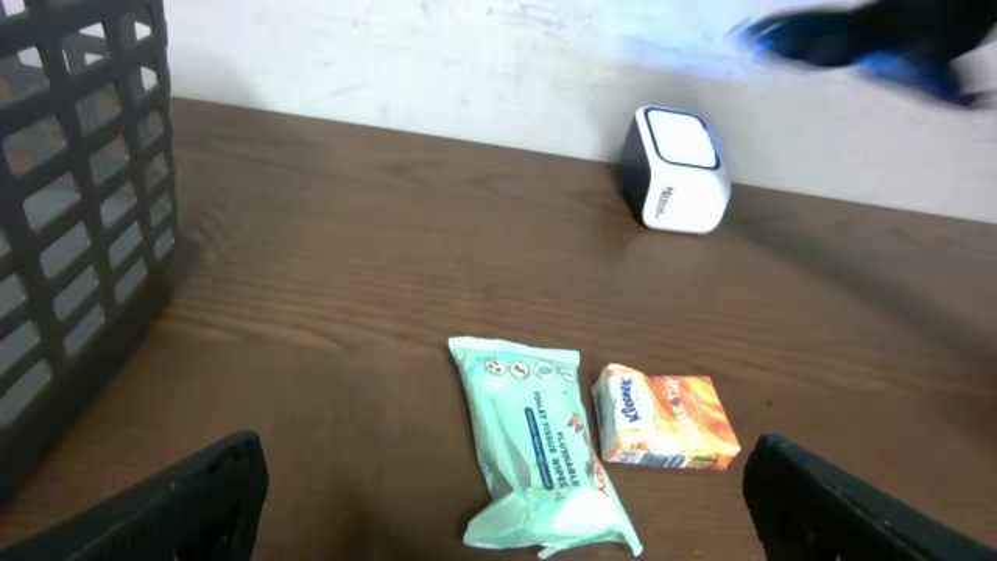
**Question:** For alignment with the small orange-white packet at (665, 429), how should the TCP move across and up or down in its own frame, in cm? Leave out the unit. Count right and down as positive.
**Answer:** (9.0, 12.2)

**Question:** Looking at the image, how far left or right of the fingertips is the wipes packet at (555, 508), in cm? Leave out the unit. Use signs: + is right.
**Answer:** 2.5

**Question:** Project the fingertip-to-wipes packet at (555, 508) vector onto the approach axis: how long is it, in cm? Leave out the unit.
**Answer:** 9.0

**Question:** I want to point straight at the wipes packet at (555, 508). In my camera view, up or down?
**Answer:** down

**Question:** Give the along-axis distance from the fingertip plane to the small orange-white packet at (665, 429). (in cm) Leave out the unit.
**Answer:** 14.2

